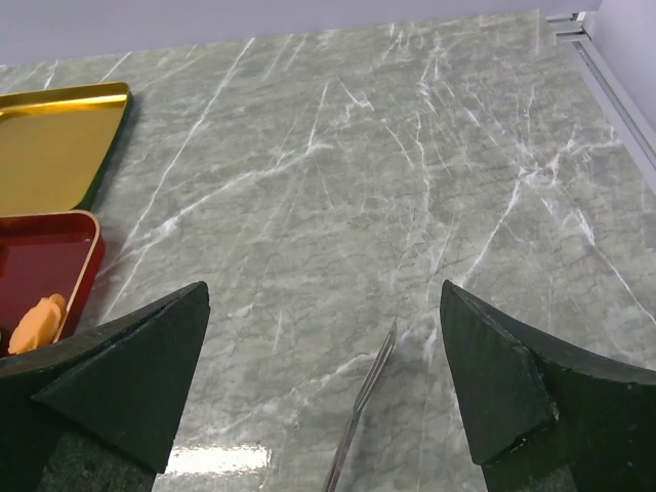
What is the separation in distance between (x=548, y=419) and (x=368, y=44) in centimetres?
44.1

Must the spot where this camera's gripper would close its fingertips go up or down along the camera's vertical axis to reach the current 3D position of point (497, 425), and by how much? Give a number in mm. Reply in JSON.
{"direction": "down", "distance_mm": 25}

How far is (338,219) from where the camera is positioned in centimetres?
30.5

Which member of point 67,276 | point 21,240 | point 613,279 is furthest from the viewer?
point 21,240

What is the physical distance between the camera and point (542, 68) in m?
0.387

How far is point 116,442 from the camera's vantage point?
89mm

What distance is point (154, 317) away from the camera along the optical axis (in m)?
0.109

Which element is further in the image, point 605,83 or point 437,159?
point 605,83

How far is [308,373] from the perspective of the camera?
24.1 centimetres

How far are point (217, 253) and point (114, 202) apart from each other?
11.5 centimetres

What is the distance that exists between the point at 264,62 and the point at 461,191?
0.875 ft

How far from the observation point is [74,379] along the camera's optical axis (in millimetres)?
75

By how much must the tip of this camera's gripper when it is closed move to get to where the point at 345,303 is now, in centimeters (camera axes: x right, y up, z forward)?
(1.2, -2.1, 11.6)

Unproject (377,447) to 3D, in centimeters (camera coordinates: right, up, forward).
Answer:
(2.3, -10.9, 21.5)

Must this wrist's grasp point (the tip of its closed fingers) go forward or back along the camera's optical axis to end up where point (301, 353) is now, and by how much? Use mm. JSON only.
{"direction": "forward", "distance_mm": 100}

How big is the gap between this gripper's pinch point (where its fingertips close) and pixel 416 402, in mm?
117

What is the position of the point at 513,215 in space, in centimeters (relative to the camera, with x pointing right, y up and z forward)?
(12.9, 2.1, 29.3)

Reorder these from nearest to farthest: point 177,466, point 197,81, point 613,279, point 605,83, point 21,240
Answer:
point 177,466 → point 613,279 → point 21,240 → point 605,83 → point 197,81

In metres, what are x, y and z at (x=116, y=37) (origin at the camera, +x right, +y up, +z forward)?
(-0.256, 0.241, 0.466)

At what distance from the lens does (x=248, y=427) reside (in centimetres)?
22.7

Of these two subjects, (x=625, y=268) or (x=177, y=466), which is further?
(x=625, y=268)

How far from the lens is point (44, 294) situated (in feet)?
0.946

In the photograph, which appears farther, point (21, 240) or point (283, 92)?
point (283, 92)

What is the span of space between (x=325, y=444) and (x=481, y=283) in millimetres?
139

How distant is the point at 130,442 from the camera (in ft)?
0.313

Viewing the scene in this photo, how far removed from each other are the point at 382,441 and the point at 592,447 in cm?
17.4

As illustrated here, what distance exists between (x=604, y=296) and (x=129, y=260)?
32.8 centimetres
